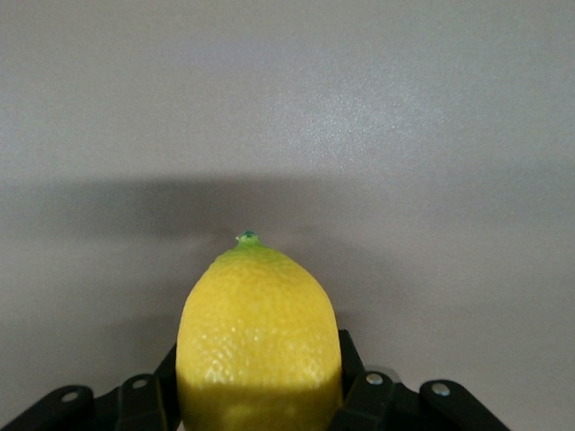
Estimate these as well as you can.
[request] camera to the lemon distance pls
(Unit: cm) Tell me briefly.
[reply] The distance between the lens and the lemon is 11.6 cm.
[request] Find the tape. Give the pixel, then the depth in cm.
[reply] I can't find the tape in this picture.
